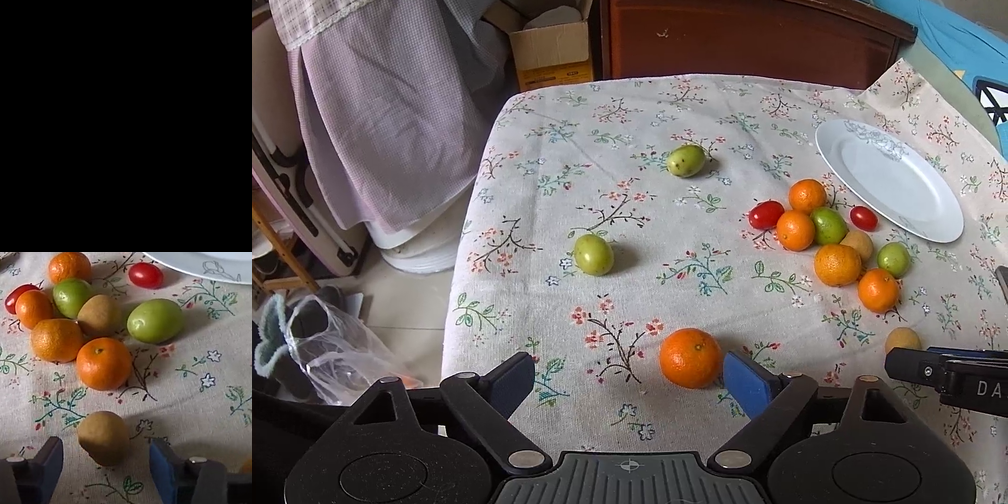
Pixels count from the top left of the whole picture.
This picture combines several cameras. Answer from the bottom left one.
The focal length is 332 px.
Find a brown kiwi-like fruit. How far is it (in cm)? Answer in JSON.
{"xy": [104, 438], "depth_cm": 15.5}
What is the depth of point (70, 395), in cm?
20.7
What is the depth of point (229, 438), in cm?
16.5
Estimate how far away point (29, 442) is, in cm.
19.3
